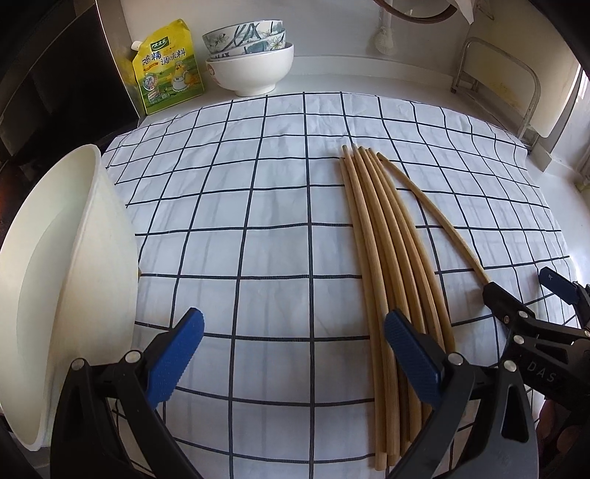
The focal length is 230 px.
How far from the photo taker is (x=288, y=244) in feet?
0.504

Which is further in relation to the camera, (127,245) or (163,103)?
(163,103)

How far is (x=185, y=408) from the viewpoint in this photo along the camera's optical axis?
0.332 feet

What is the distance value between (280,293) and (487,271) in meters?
0.164

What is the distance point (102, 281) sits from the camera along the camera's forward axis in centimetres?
8.8

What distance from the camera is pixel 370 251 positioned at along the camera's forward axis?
140 millimetres

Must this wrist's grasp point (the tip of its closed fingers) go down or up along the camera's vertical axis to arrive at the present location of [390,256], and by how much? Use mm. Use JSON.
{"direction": "up", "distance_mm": 29}

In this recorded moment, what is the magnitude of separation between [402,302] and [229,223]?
5.20 inches

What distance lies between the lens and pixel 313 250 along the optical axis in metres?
0.150

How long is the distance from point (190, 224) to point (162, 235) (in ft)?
0.089

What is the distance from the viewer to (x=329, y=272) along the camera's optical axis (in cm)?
14.2

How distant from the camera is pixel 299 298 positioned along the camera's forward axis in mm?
135

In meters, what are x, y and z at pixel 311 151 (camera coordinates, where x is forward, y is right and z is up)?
(0.203, 0.016, 0.092)

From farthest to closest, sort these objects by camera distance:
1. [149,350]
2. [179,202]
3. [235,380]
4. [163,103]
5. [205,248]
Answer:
1. [163,103]
2. [179,202]
3. [205,248]
4. [235,380]
5. [149,350]

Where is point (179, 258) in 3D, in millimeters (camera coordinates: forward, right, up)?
(154, -87, -8)

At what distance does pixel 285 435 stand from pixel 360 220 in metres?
0.148

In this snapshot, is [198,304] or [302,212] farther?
[302,212]

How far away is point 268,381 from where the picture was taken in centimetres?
11.1

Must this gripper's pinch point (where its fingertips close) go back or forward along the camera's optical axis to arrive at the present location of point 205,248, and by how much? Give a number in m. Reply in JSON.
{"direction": "forward", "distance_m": 0.026}

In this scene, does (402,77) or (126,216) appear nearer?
(126,216)

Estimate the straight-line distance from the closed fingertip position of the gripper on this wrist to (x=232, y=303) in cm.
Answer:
4.0

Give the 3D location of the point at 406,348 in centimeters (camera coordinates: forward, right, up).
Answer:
(8.1, 4.8, -4.3)

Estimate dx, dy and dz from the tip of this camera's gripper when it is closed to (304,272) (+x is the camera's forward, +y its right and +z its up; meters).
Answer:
(0.012, 0.006, 0.019)

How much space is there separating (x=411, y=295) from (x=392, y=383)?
0.054 metres

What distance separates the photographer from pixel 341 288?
136 mm

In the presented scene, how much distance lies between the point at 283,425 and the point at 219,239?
132 mm

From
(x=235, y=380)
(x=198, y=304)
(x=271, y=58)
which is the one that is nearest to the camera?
(x=235, y=380)
